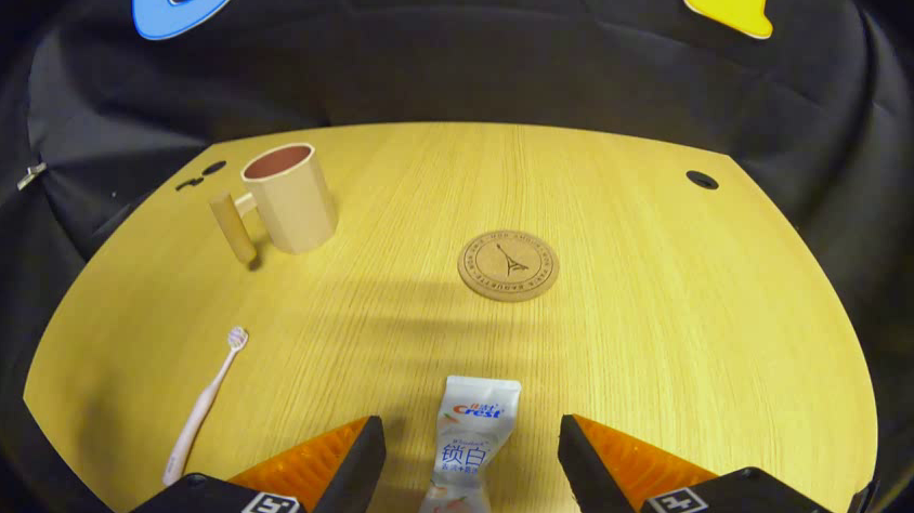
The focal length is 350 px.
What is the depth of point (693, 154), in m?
0.509
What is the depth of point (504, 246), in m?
0.339
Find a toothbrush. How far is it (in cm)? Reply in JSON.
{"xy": [235, 336], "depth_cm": 25.1}
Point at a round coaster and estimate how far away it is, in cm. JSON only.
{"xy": [505, 257], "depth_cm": 32.9}
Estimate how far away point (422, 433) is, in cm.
21.0
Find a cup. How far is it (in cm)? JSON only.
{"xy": [284, 179], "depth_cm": 27.5}
